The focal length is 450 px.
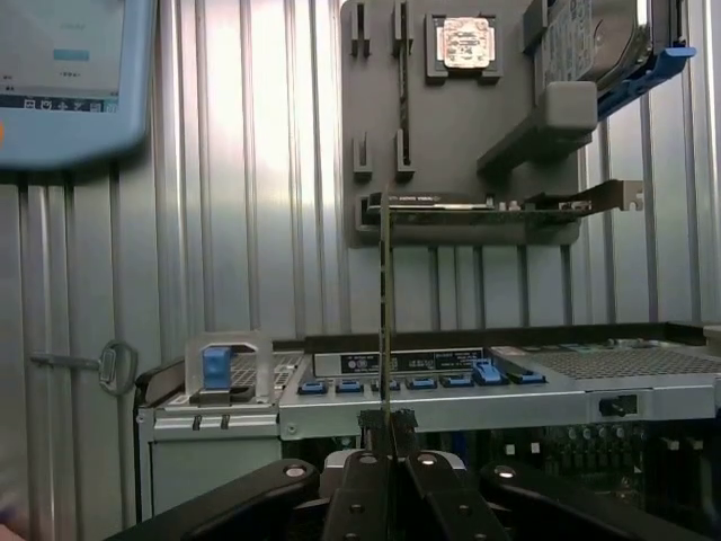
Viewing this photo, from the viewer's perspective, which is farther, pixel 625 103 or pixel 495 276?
pixel 495 276

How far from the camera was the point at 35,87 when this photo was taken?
35.1 centimetres

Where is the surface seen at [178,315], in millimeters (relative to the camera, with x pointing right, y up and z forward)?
(-157, -34, 385)

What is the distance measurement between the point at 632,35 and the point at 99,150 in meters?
0.378

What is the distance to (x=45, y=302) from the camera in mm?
384

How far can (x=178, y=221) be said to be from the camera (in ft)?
1.272

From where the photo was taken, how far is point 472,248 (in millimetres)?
393

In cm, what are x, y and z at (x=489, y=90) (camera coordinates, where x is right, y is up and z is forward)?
(11.4, 16.3, 38.7)

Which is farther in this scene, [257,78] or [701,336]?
[257,78]

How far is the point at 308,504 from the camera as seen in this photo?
9.4 cm

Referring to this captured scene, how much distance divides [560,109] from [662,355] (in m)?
0.190

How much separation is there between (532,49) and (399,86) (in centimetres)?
12.0

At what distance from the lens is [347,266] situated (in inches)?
15.36

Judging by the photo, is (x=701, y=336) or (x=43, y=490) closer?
(x=701, y=336)

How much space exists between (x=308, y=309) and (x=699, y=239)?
35.8 cm

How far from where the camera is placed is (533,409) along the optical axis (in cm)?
22.2

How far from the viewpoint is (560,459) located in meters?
0.372
